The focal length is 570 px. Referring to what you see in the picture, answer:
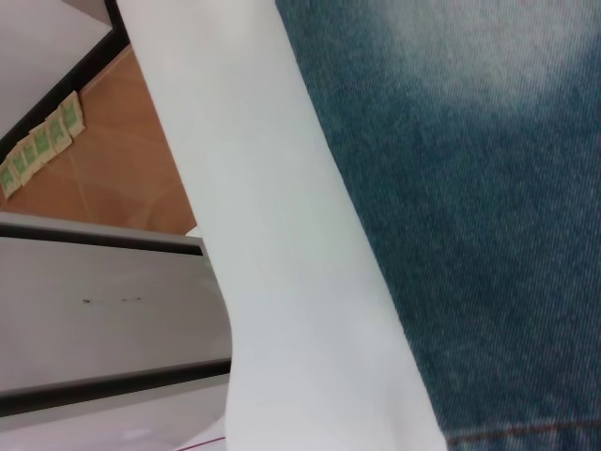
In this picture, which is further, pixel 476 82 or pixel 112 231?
pixel 112 231

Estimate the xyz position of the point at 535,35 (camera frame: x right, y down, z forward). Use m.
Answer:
(0.079, -0.067, 0.199)

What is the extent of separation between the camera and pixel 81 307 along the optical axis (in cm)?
49.1

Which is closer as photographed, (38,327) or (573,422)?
(573,422)

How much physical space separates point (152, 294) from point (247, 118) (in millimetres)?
361

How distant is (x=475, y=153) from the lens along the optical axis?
0.673 feet

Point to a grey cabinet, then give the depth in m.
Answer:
(94, 301), 0.507 m

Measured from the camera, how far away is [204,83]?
0.273 m

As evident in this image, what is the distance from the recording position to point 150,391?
51.0cm

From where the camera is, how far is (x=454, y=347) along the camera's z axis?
199 mm

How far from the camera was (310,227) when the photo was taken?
235mm

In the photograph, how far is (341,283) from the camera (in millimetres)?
225

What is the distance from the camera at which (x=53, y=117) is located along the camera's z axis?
152.1cm

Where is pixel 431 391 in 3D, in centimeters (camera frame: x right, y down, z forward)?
(4.4, 5.7, 20.0)

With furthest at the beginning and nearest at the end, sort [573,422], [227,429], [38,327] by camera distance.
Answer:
1. [38,327]
2. [227,429]
3. [573,422]

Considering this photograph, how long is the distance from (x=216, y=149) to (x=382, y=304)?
109mm

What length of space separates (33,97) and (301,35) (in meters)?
1.450

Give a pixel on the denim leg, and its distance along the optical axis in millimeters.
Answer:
[470, 188], 205 millimeters

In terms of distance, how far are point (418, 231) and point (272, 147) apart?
7.7cm
